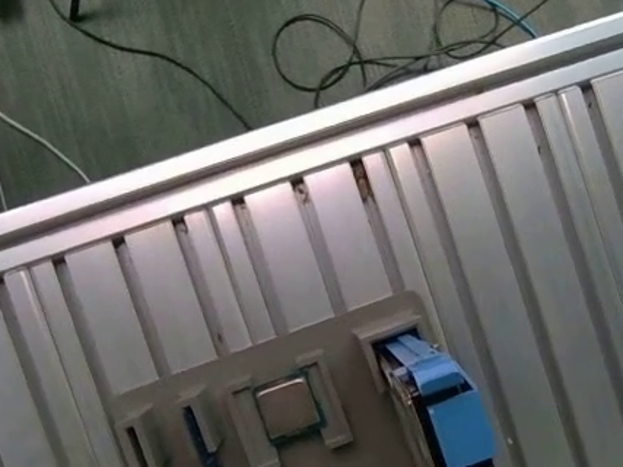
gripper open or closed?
I can't tell, since no gripper jaws are clearly visible in the photo.
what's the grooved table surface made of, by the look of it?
Metal, probably aluminium
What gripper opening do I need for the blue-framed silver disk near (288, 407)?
3.5 cm
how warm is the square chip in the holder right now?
I can't tell its temperature from a photo.
